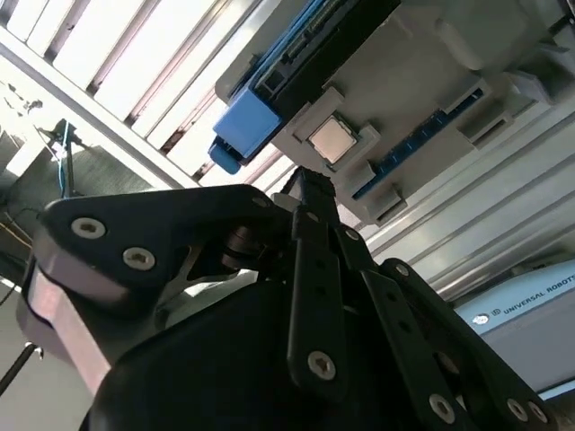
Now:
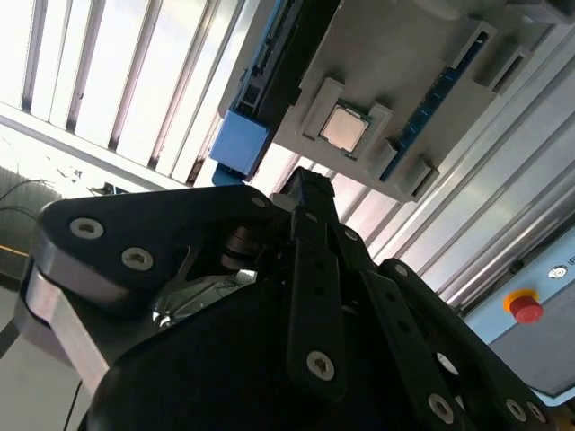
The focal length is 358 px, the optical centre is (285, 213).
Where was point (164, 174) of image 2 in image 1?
[140, 135]
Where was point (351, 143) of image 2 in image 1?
[335, 155]
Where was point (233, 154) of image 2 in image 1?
[237, 133]
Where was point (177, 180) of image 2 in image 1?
[151, 144]
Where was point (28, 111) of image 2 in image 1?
[4, 25]
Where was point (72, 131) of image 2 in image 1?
[50, 61]
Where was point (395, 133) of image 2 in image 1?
[377, 157]
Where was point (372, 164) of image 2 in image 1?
[348, 181]
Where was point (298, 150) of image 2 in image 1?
[283, 148]
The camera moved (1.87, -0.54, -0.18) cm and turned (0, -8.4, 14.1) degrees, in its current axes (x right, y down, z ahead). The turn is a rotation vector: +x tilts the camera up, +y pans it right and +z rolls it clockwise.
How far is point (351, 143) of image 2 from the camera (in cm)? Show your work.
In image 1: (335, 155)
Lens distortion: small
Corrected for the turn = (335, 155) rotated by (0, 8.4, -14.1) degrees = (373, 136)
Parallax in x = 373 - 351 = 22 px
Pixels from centre = 373 - 285 = 88 px
Depth = (focal length * move right - pixels from centre * move ahead) / parallax = (358 * 1.87 - 88 * (-0.18)) / 22 = (669.46 - (-15.84)) / 22 = 685.3 / 22 = 31.1 cm
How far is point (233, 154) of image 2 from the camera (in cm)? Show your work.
In image 1: (237, 133)
Lens distortion: small
Corrected for the turn = (237, 133) rotated by (0, 8.4, -14.1) degrees = (271, 142)
Parallax in x = 271 - 233 = 38 px
Pixels from centre = 271 - 285 = -14 px
Depth = (focal length * move right - pixels from centre * move ahead) / parallax = (358 * 1.87 - (-14) * (-0.18)) / 38 = (669.46 - 2.52) / 38 = 666.94 / 38 = 17.6 cm
